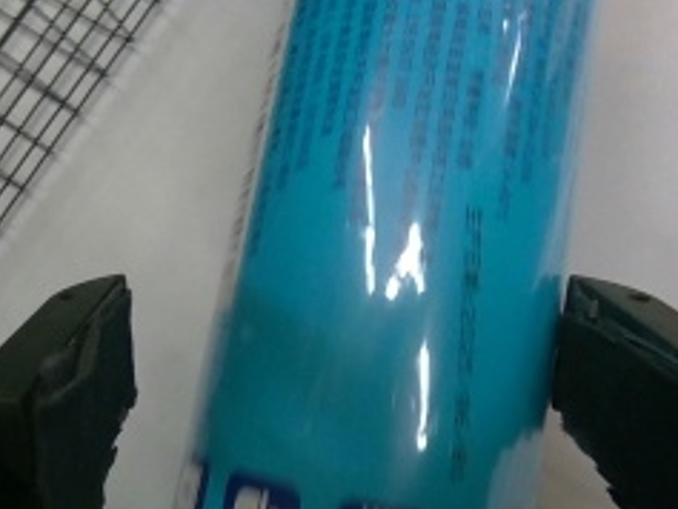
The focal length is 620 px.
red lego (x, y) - Not in the image.
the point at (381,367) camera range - 3.4 in.
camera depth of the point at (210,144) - 6.3 in.
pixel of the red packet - Not visible.
